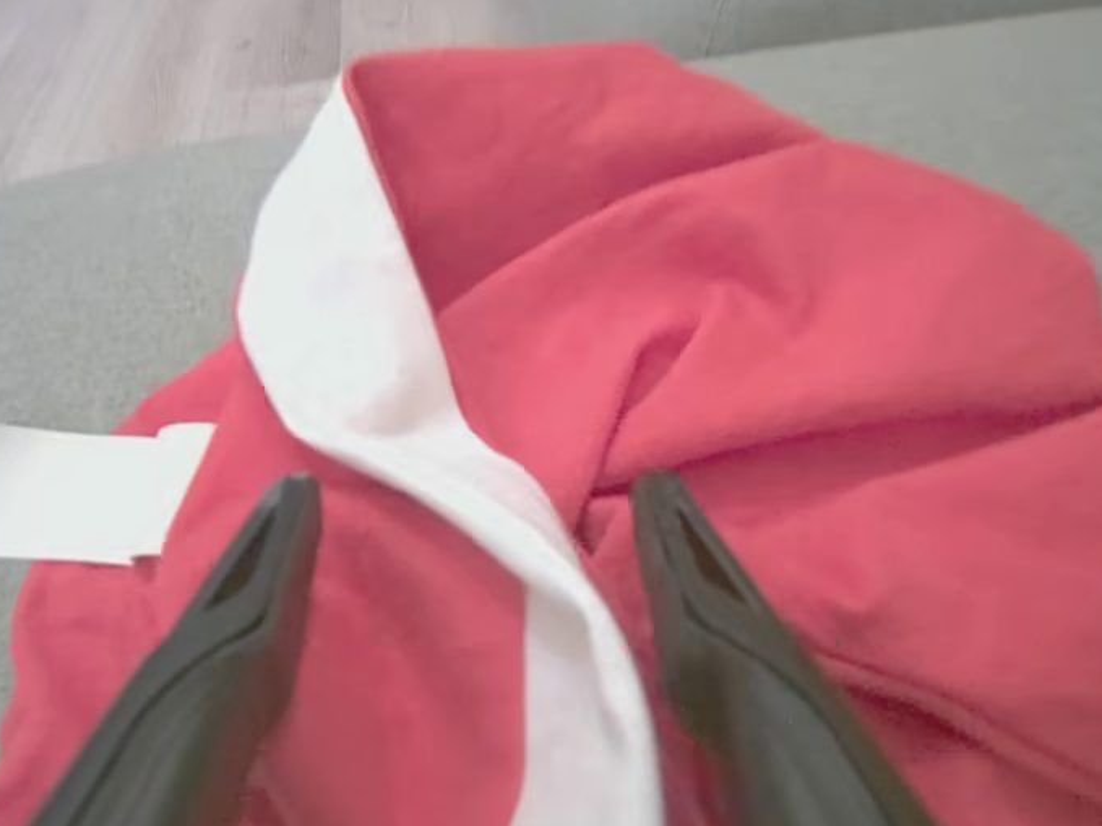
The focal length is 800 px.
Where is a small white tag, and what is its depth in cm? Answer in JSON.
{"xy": [78, 494], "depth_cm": 14.6}
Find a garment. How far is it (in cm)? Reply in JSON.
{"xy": [598, 283], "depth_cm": 13.6}
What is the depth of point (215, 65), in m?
1.121
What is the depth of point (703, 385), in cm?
12.2
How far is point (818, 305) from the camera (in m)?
0.126
